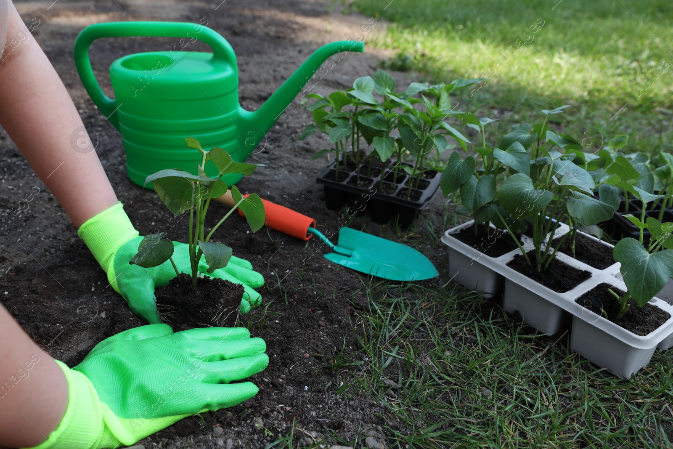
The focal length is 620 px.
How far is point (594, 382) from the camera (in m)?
0.631
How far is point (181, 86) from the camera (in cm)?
77.8
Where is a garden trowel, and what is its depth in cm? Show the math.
Location: (351, 246)
Edge pixels: (217, 198), (437, 274)
Size in pixels = sqrt((437 - 217)^2 + (274 - 198)^2) = 233 px
Real size: about 29.1 cm
Depth = focal length * real size / size in pixels = 620 * 29.1 / 233 = 77.4 cm
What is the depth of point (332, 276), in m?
0.737
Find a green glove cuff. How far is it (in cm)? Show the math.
Location: (107, 233)
Edge pixels: (94, 256), (123, 207)
Size in pixels = sqrt((123 - 94)^2 + (256 - 207)^2) = 57 px
Real size: about 6.4 cm
Depth = focal length * real size / size in pixels = 620 * 6.4 / 57 = 69.6 cm
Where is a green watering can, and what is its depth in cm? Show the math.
Location: (184, 96)
Edge pixels: (87, 90), (361, 51)
Size in pixels = sqrt((361 - 87)^2 + (90 - 51)^2) = 277 px
Real size: about 36.5 cm
Depth = focal length * real size / size in pixels = 620 * 36.5 / 277 = 81.7 cm
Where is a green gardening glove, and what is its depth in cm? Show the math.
Location: (143, 280)
Edge pixels: (77, 233), (260, 298)
Size in pixels = sqrt((260 - 77)^2 + (298 - 233)^2) = 194 px
Real size: about 21.6 cm
Depth = focal length * real size / size in pixels = 620 * 21.6 / 194 = 69.0 cm
